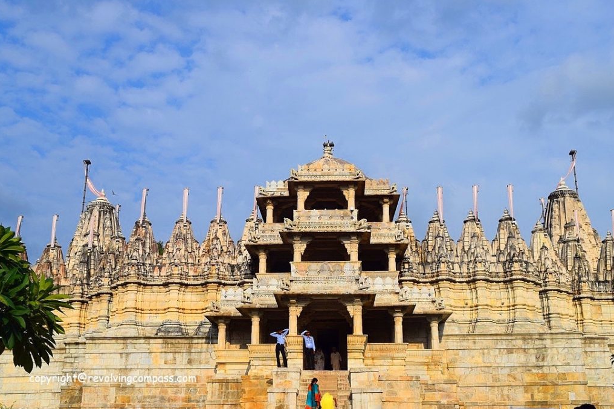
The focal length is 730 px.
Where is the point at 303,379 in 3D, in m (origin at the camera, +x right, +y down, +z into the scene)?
(-0.13, 6.79, 28.39)

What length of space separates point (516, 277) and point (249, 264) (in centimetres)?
1596

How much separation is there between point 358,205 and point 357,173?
268cm

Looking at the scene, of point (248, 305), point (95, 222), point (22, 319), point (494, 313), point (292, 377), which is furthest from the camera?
point (95, 222)

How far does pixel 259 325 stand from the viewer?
3375 cm

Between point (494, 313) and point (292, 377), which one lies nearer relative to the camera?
point (292, 377)

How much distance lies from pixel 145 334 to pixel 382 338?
49.3 feet

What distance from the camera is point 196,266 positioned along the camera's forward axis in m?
46.1

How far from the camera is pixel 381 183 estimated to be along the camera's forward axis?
1481 inches

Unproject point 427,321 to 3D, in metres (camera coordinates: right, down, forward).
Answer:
(5.88, 5.69, 35.62)

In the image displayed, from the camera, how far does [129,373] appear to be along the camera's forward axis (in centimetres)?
3634

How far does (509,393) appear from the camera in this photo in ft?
107

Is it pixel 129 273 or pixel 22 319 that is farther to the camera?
pixel 129 273

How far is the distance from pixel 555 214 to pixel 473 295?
17.4 meters

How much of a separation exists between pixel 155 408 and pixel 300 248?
959 centimetres

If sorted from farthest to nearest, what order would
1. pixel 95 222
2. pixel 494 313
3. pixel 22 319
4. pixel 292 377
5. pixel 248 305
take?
pixel 95 222 → pixel 494 313 → pixel 248 305 → pixel 292 377 → pixel 22 319

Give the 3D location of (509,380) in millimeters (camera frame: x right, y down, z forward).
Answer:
(9219, 8024, 33204)

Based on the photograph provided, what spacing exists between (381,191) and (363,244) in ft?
10.3

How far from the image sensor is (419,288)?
35.5 meters

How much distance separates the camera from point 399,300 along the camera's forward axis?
33.4 m

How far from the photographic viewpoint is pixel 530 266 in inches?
1759

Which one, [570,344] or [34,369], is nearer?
[570,344]

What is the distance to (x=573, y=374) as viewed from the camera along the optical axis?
112ft
